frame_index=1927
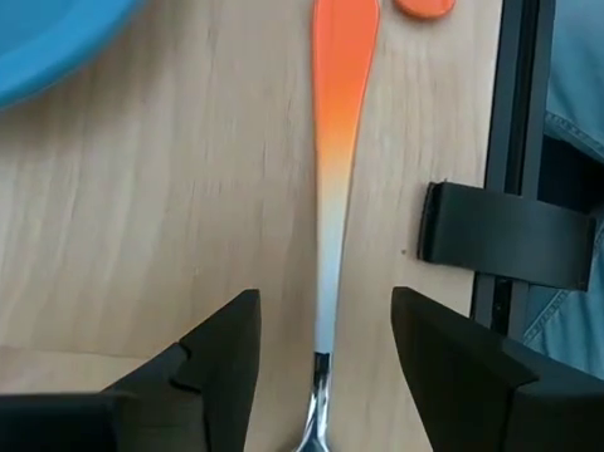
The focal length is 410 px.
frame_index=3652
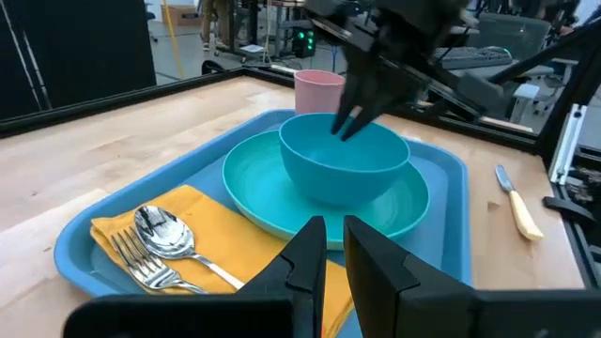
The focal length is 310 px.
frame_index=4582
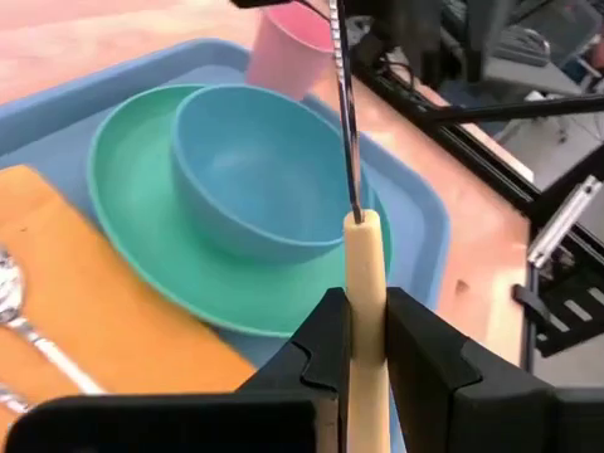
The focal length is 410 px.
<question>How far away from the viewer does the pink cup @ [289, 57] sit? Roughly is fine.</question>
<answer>Roughly 39 cm.</answer>
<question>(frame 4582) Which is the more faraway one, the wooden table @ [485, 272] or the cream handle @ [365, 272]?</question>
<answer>That would be the wooden table.</answer>
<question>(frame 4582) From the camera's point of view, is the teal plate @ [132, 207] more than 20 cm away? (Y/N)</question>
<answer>Y</answer>
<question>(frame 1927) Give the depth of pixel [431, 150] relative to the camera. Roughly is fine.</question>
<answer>It's 13 cm away.</answer>
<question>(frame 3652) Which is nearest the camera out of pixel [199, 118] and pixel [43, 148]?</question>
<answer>The closer one is pixel [43, 148].</answer>
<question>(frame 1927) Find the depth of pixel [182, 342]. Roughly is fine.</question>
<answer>I'd say 7 cm.</answer>
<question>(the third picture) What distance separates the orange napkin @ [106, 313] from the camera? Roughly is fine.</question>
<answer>25 cm.</answer>
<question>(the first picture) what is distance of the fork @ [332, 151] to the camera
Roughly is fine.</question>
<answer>The depth is 12 cm.</answer>
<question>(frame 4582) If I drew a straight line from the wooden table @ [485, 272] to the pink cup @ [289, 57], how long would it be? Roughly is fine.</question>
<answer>Somewhere around 34 cm.</answer>
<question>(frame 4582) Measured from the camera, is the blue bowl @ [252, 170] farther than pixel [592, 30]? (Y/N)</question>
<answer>N</answer>
